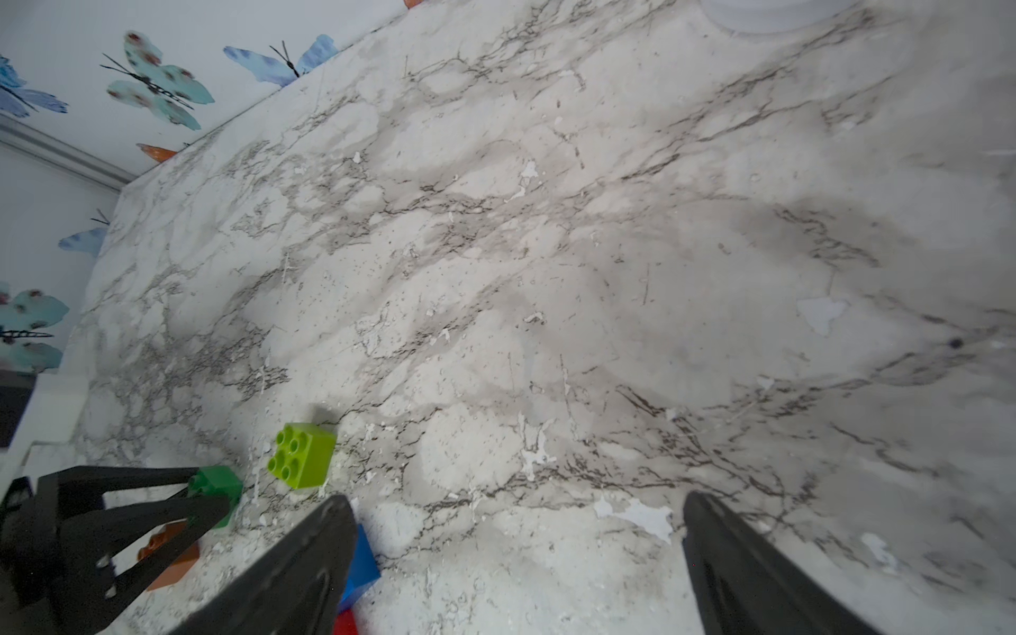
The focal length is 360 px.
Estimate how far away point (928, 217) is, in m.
0.136
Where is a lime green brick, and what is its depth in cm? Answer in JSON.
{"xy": [305, 446], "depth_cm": 22.9}
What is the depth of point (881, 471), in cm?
12.6
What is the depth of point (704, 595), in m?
0.084
